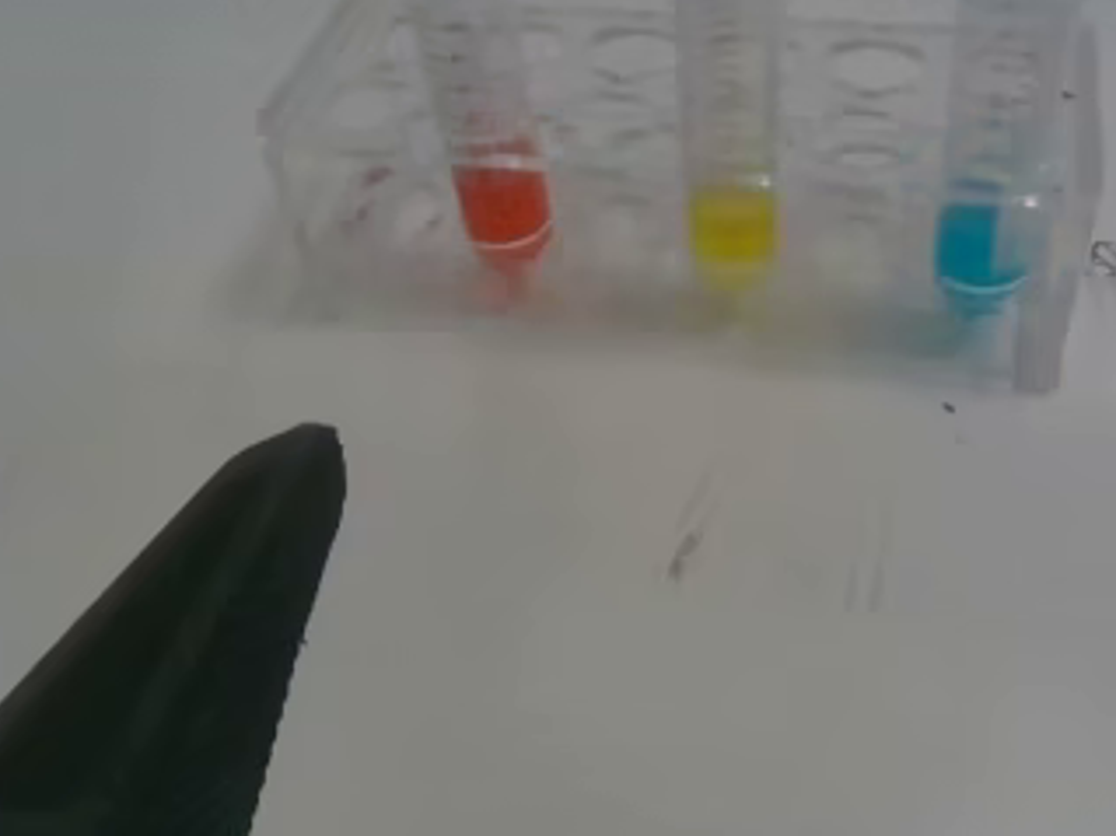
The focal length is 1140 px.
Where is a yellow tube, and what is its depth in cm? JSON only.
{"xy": [729, 141], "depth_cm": 31.9}
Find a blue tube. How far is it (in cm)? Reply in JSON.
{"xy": [998, 155], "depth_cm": 30.0}
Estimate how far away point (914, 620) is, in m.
0.298
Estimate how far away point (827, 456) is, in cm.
33.5
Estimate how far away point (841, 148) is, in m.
0.338
